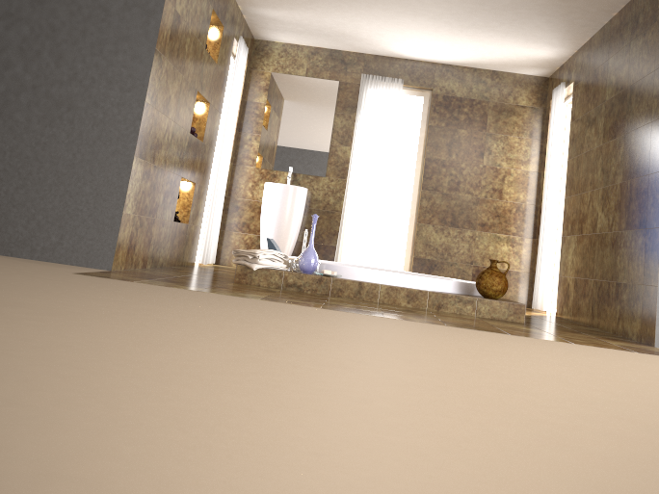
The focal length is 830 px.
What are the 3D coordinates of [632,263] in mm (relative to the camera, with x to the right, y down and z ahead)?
(2052, 109, 5737)

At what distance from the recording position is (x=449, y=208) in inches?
358

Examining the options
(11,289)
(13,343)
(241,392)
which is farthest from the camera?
(11,289)

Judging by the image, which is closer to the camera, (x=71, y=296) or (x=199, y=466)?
(x=199, y=466)

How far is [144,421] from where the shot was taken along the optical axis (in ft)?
4.68

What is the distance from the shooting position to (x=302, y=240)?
9.14m

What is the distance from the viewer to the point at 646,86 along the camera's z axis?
5643mm

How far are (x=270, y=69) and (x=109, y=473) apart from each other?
8.36m

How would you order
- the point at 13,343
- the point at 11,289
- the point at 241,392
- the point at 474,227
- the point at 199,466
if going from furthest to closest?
the point at 474,227 → the point at 11,289 → the point at 13,343 → the point at 241,392 → the point at 199,466

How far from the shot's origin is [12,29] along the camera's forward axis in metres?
5.39

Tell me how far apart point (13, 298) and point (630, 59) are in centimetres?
479

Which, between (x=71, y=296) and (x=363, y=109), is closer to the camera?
(x=71, y=296)

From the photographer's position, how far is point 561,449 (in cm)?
166

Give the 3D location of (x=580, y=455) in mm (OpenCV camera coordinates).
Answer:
(458, 370, 1625)

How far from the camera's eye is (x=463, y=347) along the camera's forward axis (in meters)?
3.49

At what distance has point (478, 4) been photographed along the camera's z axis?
22.3 feet

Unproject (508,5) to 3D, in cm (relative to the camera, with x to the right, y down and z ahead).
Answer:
(150, -199, 670)

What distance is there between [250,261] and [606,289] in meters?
2.62

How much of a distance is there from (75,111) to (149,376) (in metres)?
3.91

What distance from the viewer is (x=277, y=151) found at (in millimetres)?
9152

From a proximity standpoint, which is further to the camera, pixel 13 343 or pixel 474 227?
pixel 474 227

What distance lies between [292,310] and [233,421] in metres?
2.65

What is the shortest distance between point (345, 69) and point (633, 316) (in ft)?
15.1
